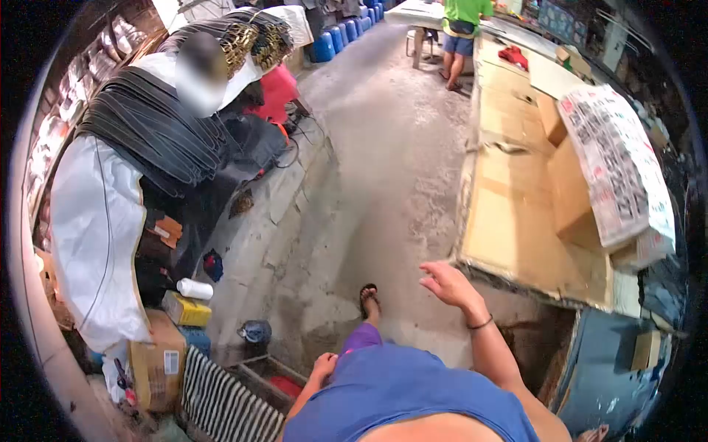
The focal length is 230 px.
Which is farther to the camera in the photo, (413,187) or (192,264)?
(413,187)

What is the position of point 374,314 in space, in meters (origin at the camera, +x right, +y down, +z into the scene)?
(0.099, 0.483, 1.156)

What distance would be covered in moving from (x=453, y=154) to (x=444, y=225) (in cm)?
65.4

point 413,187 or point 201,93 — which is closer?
point 201,93

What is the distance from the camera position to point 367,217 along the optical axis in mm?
1589

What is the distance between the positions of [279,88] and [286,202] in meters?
0.722

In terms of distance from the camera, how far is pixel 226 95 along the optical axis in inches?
28.32

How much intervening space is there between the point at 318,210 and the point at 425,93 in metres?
1.563

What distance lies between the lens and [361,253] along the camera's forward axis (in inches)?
60.61

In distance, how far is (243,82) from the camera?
0.816 metres

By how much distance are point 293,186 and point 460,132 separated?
57.88 inches

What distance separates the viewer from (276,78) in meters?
1.075

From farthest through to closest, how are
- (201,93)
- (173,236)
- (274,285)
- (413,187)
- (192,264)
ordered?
(413,187)
(274,285)
(192,264)
(173,236)
(201,93)

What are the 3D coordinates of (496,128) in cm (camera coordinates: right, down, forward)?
(60.7, -41.9, 77.6)

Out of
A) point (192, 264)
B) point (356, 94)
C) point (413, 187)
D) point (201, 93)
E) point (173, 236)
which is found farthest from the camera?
point (356, 94)

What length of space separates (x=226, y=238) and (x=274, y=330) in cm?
65.4

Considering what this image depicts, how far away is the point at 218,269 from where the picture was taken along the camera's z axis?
3.274ft

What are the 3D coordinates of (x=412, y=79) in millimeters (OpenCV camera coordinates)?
(615, -1596, 2048)

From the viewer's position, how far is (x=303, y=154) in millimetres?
1350

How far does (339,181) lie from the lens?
1.770 meters

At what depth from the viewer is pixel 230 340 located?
1.018 metres

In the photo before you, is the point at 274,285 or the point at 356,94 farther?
the point at 356,94

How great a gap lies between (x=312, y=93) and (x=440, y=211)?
185.7 centimetres
